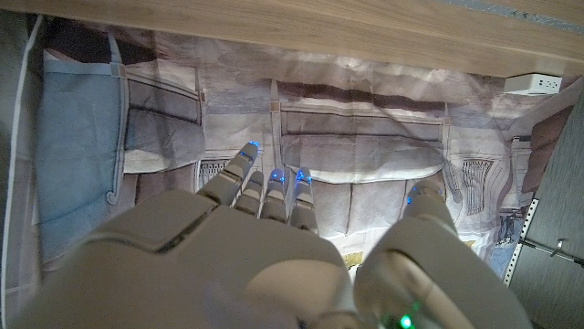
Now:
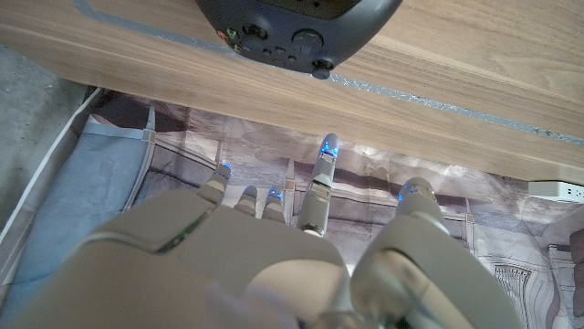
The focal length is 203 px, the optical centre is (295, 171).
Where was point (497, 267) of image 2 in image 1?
[465, 161]
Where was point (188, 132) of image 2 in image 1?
[159, 60]
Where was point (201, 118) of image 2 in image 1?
[169, 43]
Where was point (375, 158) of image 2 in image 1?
[359, 70]
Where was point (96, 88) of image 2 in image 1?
[36, 16]
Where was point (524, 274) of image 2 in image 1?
[487, 164]
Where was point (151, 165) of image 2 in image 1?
[131, 103]
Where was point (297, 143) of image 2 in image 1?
[277, 60]
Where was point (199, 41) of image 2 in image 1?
out of view
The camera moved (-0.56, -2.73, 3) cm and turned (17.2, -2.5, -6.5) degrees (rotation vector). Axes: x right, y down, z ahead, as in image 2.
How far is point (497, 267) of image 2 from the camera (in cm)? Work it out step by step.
Match in image 1: (465, 161)
Lens distortion: small, but non-square pixels can throw off triangulation
Depth ≈ 62.5 cm
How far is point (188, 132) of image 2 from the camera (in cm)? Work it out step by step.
Match in image 1: (159, 60)
Lens distortion: small, but non-square pixels can throw off triangulation
Depth ≈ 50.7 cm
